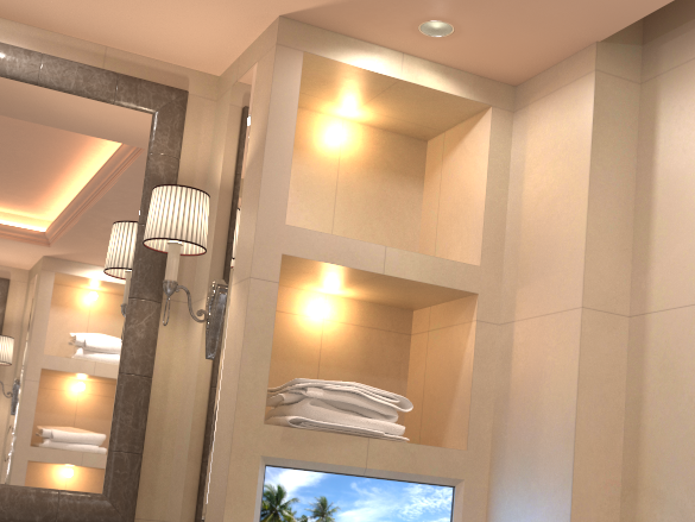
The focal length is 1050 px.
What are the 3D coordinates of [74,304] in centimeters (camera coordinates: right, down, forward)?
(-77, 12, 296)

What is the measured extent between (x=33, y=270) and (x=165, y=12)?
0.80 meters

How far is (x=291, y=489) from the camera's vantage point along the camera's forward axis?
2.66m

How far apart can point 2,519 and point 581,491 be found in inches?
59.5

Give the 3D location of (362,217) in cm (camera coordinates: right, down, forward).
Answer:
(5, -14, 330)

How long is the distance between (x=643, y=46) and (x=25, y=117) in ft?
5.64

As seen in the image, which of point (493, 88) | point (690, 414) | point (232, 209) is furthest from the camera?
point (493, 88)

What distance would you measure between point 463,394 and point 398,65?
37.0 inches

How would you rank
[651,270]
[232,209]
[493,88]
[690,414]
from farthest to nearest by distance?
1. [493,88]
2. [232,209]
3. [651,270]
4. [690,414]

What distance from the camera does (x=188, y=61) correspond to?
3211 mm

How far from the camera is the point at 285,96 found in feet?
9.28

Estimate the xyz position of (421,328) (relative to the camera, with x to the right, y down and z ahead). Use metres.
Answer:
(0.23, 0.21, 3.25)

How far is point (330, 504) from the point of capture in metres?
2.70

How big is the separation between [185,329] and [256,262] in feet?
1.67

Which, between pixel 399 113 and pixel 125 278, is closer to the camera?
pixel 125 278

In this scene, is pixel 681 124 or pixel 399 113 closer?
pixel 681 124

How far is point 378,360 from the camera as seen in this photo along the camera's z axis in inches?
127

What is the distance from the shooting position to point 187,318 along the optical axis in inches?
123

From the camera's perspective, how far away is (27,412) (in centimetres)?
285

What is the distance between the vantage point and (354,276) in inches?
115

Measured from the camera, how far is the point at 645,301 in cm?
269

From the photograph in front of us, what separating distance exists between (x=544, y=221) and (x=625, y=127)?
1.06 ft
